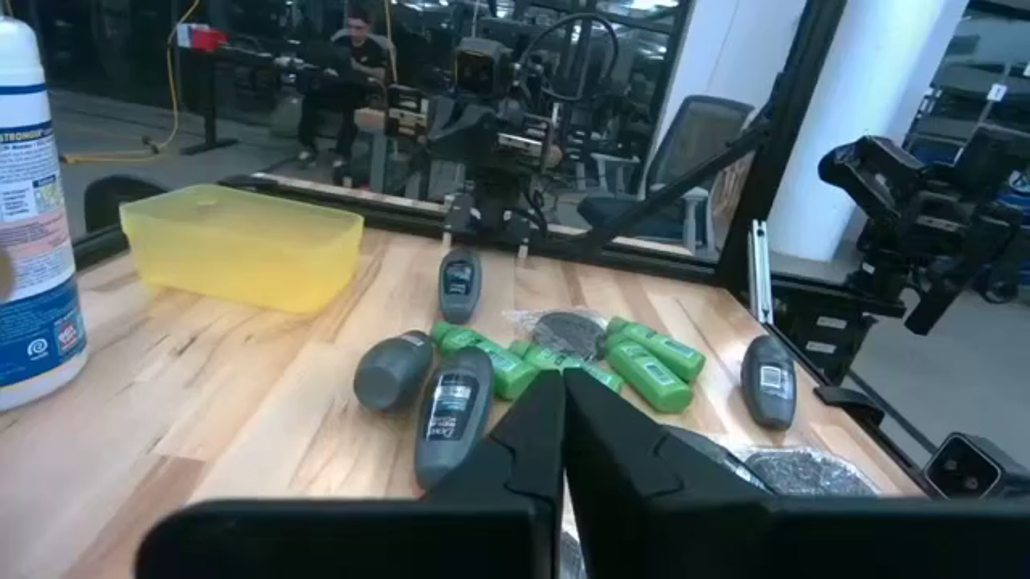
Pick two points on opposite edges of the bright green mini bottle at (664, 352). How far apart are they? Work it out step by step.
Actual size ≈ 10.0 cm
Endpoints: (608, 324), (700, 370)
Apparent size = √((700 − 608)² + (370 − 324)²) = 103 px
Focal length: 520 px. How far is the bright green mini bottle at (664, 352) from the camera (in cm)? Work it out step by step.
Distance from the camera = focal length × actual size / apparent size = 520 × 10.0 / 103 = 50.5 cm
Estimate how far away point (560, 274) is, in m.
0.71
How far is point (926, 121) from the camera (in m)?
4.16
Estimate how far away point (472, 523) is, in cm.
3.5
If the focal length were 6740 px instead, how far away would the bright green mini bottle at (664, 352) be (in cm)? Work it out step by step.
Distance from the camera = focal length × actual size / apparent size = 6740 × 10.0 / 103 = 654.4 cm
